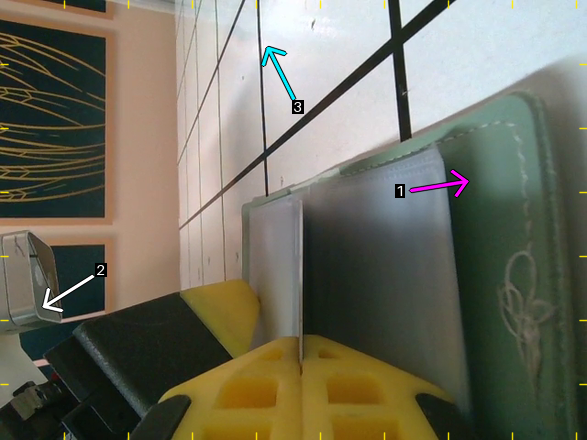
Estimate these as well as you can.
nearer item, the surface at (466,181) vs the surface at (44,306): The surface at (466,181)
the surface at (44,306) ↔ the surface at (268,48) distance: 0.16 m
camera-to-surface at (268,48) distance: 0.17 m
